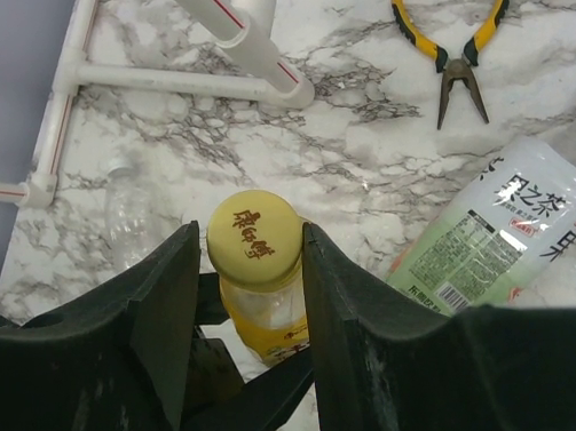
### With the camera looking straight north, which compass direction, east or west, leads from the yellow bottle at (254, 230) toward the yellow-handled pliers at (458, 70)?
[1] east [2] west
1

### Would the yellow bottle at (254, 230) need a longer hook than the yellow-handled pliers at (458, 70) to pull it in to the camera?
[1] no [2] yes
1

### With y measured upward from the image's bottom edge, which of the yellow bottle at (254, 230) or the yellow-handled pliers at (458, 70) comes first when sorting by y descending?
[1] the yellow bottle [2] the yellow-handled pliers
2

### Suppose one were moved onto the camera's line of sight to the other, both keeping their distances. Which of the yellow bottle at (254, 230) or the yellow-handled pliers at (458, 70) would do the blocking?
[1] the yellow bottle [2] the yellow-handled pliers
1

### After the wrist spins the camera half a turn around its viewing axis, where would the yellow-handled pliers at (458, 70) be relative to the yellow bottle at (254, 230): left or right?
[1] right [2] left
2

